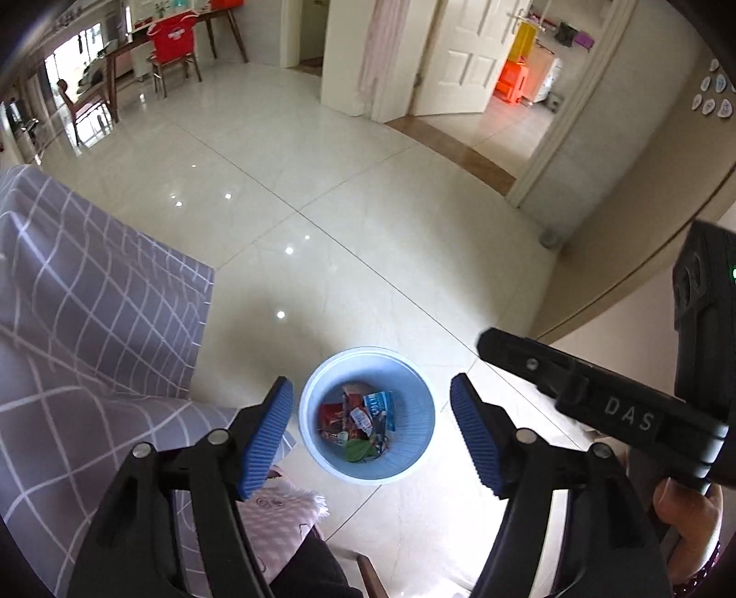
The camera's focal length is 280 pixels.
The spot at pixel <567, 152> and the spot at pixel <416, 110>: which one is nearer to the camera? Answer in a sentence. It's the spot at pixel <567, 152>.
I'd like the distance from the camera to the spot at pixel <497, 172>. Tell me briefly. Looks like 129.0 cm.
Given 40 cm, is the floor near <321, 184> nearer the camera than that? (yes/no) no
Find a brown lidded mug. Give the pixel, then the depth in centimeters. I can't answer that: there isn't a brown lidded mug in the photo.
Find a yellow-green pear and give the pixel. I can't spot any yellow-green pear.
